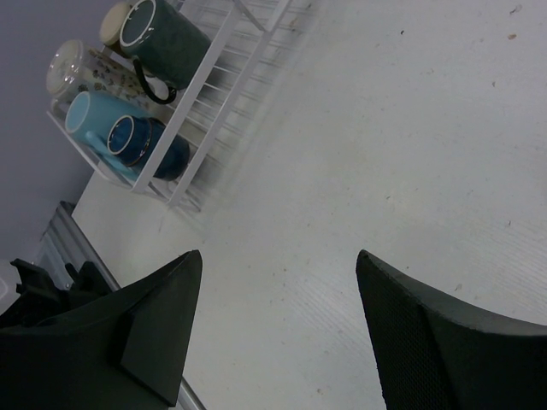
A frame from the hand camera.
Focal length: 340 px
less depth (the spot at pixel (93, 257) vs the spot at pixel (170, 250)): spot at pixel (170, 250)
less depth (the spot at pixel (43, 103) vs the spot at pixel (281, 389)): spot at pixel (281, 389)
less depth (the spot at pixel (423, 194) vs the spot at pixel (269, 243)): spot at pixel (423, 194)
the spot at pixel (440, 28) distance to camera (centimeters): 34
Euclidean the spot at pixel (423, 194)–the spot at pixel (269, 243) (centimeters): 17
